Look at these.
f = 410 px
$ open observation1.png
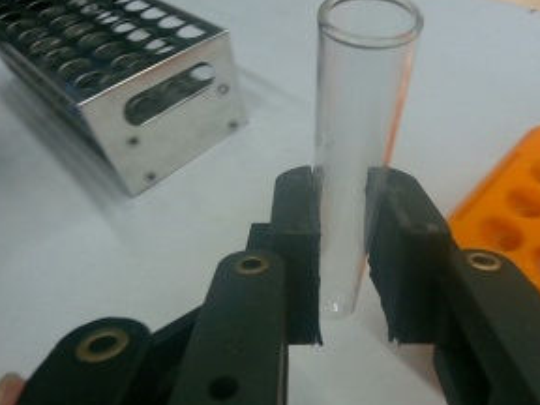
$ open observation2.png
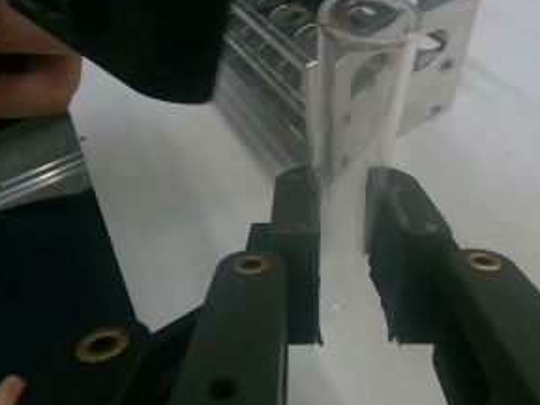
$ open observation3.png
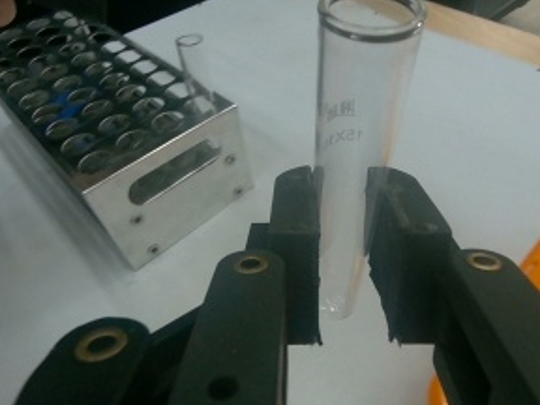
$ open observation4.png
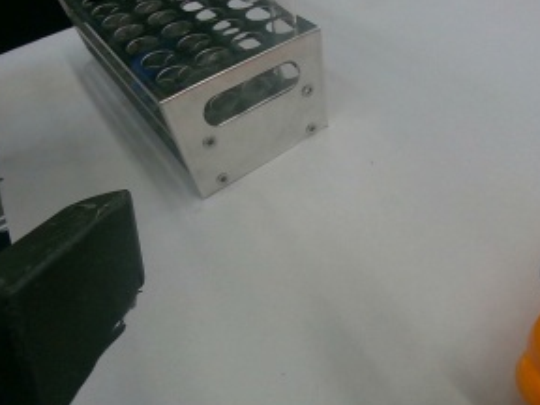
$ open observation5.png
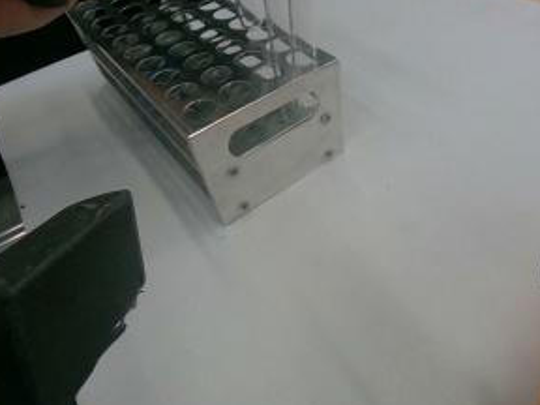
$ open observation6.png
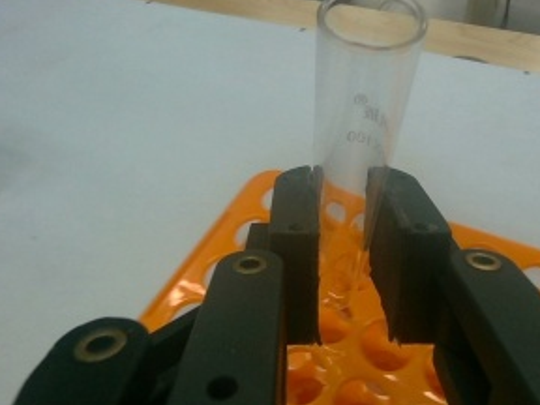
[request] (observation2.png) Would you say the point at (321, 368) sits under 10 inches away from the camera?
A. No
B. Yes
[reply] B. Yes
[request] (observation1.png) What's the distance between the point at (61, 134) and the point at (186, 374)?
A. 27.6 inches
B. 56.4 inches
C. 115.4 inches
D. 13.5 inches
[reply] D. 13.5 inches
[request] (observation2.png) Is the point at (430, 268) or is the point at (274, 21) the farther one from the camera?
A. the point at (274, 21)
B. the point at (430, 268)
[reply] A. the point at (274, 21)
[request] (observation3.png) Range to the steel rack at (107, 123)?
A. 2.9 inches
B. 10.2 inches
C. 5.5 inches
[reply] B. 10.2 inches
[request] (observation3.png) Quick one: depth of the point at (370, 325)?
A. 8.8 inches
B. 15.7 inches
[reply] A. 8.8 inches
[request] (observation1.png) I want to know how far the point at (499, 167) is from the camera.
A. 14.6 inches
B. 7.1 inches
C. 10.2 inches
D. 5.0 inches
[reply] B. 7.1 inches
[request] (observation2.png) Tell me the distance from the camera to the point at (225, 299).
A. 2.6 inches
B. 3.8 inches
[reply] A. 2.6 inches
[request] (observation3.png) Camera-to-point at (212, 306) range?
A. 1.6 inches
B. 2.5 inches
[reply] B. 2.5 inches
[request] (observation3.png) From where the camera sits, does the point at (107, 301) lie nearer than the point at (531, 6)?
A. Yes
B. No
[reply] A. Yes
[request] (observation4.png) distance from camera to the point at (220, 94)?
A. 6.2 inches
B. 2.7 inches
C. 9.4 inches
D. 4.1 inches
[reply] C. 9.4 inches
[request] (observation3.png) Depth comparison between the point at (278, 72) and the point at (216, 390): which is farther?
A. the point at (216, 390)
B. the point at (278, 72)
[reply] B. the point at (278, 72)
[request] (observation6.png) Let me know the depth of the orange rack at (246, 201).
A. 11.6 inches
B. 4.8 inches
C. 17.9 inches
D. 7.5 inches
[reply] D. 7.5 inches
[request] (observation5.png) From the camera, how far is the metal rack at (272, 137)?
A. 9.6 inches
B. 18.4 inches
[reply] A. 9.6 inches
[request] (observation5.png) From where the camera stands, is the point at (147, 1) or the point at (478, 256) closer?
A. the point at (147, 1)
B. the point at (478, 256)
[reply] B. the point at (478, 256)
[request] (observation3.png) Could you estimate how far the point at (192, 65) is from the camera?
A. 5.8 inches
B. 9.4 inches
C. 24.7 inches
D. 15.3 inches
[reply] B. 9.4 inches
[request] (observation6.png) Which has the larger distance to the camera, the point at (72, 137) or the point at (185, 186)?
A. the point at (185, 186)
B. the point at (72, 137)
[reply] B. the point at (72, 137)
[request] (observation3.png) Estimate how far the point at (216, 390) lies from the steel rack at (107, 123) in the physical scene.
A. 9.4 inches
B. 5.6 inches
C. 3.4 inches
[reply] A. 9.4 inches
